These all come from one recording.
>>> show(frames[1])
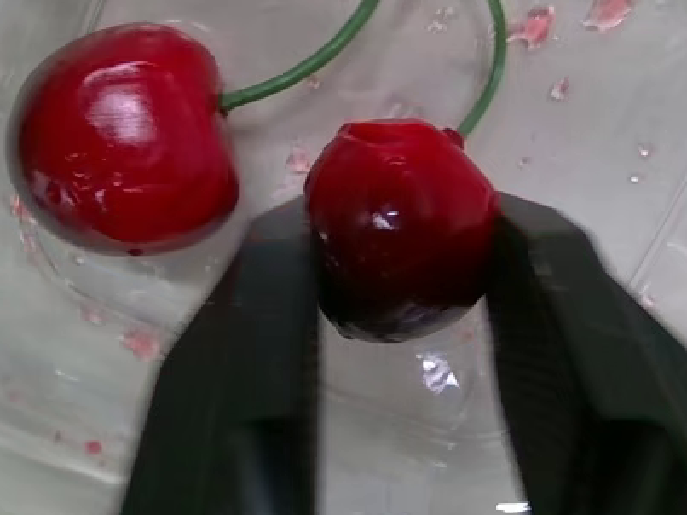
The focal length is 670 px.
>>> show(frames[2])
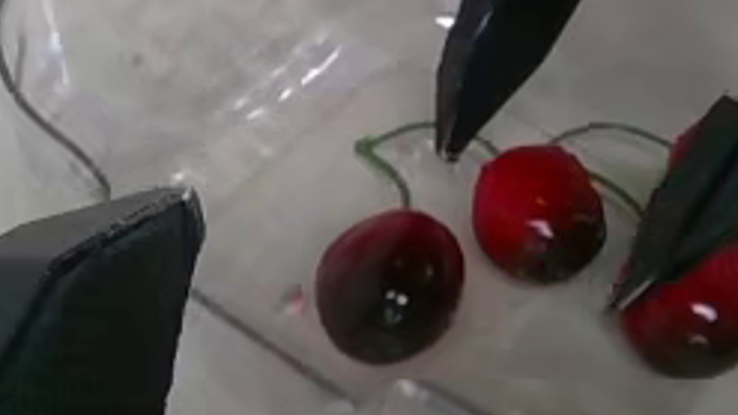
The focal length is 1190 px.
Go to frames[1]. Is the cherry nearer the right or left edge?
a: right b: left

b

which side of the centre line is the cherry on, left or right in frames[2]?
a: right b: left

a

